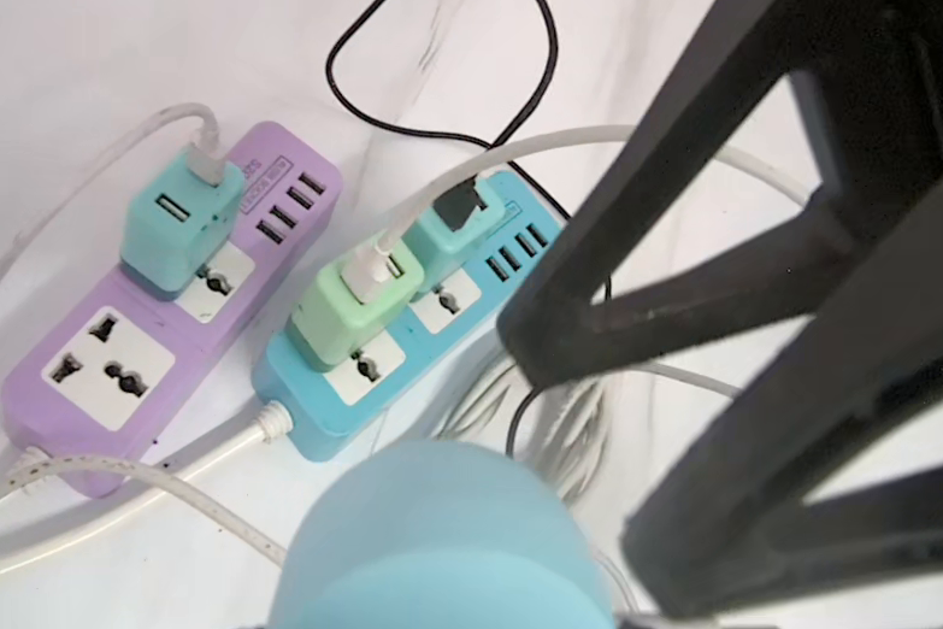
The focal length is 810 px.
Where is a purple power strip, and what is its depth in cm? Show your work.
Location: (100, 387)
Edges: (41, 449), (326, 161)
Apparent span = √((326 - 41)² + (449 - 161)²) = 405 px
Real span ≈ 15.8 cm
Distance = focal length × real span / apparent span = 810 × 15.8 / 405 = 31.6 cm
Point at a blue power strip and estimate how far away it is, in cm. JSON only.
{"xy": [333, 403], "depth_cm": 31.8}
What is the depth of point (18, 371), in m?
0.28
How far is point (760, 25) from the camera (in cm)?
11.7
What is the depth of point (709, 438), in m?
0.09
